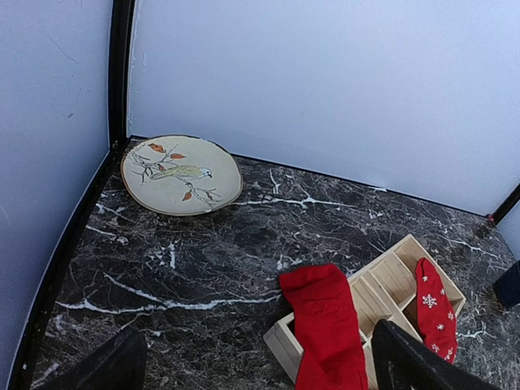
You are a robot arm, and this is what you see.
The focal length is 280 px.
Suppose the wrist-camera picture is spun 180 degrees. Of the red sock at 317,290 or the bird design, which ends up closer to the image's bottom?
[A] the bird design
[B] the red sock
[A] the bird design
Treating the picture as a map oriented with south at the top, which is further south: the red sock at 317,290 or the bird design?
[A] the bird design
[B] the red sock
[A] the bird design
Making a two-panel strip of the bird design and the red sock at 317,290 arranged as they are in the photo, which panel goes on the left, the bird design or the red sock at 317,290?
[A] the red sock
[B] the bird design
[B] the bird design
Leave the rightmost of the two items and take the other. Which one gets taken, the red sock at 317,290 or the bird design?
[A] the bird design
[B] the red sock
[A] the bird design
